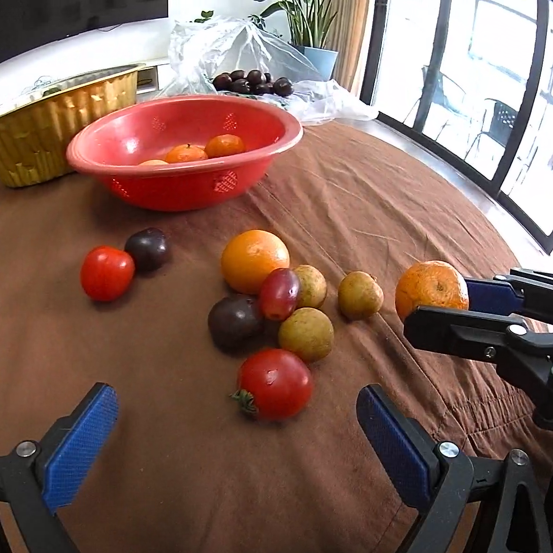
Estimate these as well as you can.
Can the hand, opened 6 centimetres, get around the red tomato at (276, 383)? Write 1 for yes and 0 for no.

1

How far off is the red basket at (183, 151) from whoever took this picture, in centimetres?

~22 centimetres.

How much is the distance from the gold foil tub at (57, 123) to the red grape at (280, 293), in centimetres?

~27 centimetres.

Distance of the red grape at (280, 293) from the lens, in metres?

~0.13 metres.

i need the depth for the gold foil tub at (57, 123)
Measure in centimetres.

~21 centimetres.

